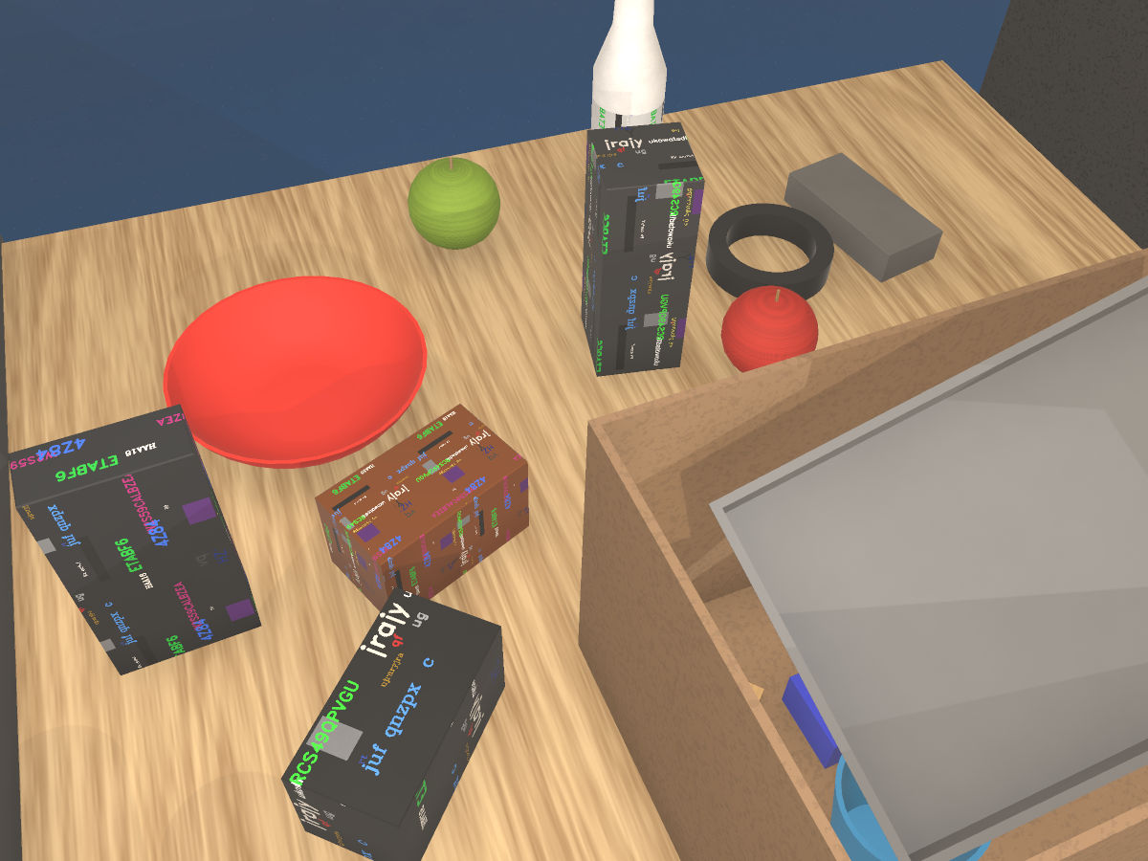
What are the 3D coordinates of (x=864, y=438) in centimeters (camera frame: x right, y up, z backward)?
(15.0, -0.4, -56.2)

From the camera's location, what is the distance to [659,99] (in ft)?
2.91

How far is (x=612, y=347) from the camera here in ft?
2.72

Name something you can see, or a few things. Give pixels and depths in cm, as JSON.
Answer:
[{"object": "box", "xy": [398, 729], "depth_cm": 58.0}]

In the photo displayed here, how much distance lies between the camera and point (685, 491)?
0.61 meters

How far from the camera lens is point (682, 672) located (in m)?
0.51

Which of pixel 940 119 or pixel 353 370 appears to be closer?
pixel 353 370

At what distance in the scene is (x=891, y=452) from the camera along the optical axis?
0.57 meters

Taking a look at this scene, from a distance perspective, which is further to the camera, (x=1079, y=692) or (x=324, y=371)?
(x=324, y=371)

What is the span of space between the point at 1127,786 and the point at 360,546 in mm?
478

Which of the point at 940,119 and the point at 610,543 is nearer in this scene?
the point at 610,543

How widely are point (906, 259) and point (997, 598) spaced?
452 millimetres

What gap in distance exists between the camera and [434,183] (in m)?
0.90

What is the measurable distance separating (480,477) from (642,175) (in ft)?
0.75

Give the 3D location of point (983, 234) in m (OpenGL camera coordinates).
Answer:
(0.367, 0.175, -0.974)

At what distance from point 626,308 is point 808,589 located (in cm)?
30.6

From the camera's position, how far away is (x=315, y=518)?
29.91 inches

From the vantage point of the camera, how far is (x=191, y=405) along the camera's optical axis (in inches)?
31.09
